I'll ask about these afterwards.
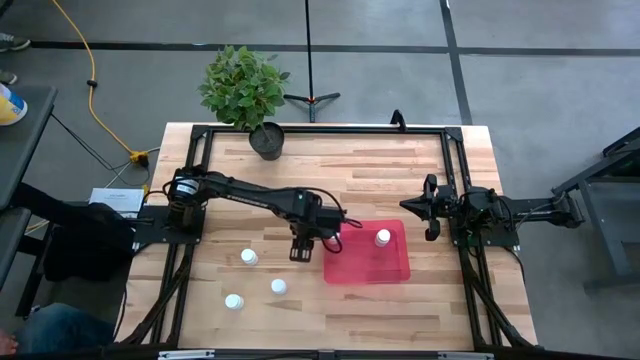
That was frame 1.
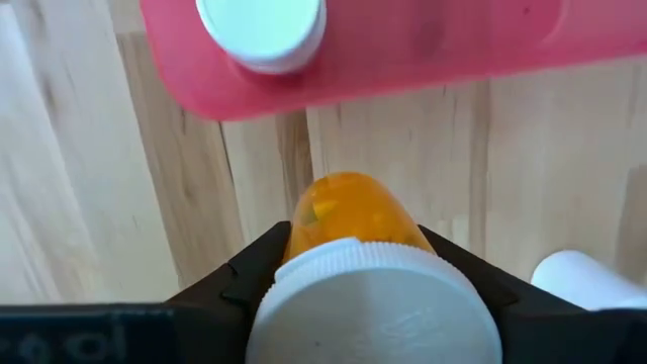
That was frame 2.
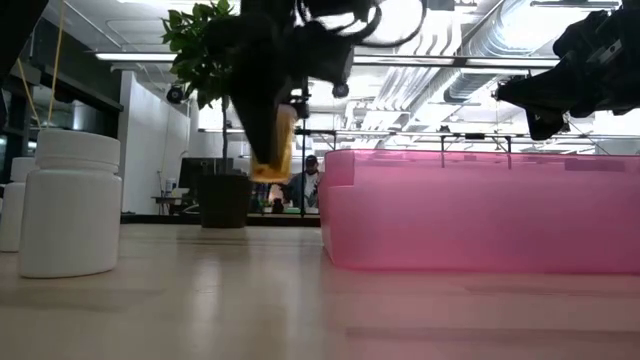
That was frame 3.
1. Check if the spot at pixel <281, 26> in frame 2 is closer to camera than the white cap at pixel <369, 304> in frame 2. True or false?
False
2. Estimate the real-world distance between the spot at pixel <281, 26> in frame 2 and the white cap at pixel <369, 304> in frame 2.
81 mm
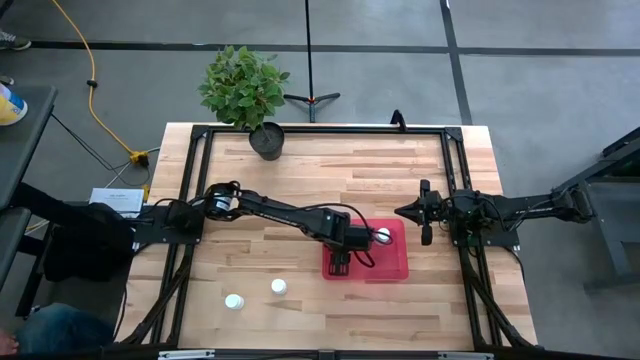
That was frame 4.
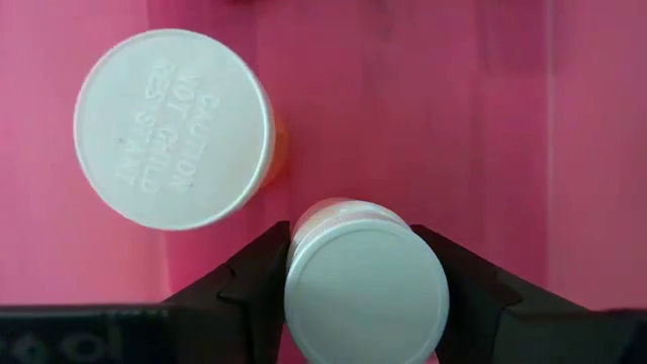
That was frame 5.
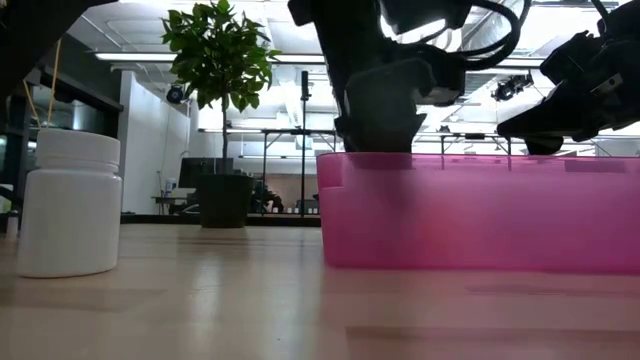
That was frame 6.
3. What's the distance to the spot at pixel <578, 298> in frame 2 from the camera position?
178 mm
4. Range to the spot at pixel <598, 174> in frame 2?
191 mm
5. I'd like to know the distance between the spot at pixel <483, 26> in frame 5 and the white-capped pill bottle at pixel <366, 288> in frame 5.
122 mm
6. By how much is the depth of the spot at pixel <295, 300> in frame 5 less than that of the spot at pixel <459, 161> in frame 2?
114 mm
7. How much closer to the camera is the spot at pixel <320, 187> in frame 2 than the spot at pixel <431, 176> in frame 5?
38 mm
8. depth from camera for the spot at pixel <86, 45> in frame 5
137 mm
